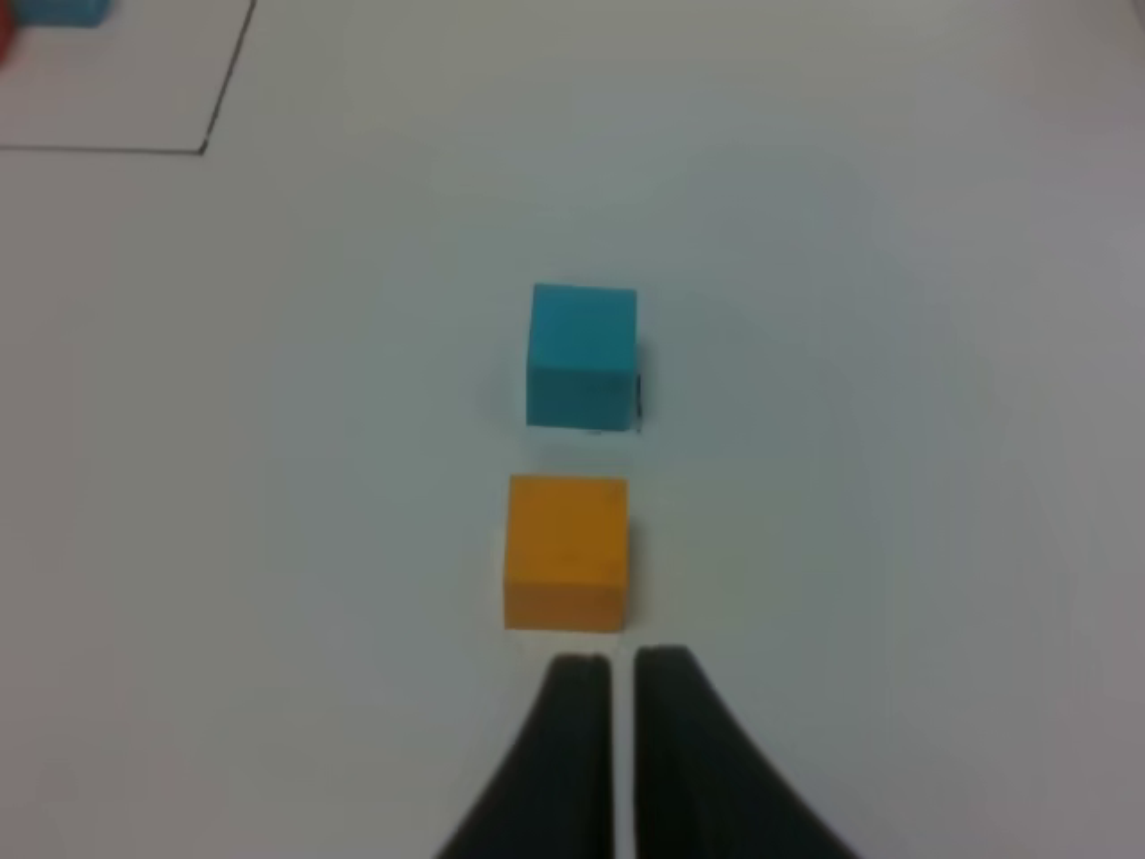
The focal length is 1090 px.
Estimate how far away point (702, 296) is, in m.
0.475
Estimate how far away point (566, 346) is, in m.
0.407
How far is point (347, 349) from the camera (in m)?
0.450
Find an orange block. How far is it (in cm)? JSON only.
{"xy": [566, 541], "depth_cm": 35.9}
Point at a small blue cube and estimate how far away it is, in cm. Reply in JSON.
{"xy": [582, 335], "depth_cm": 41.1}
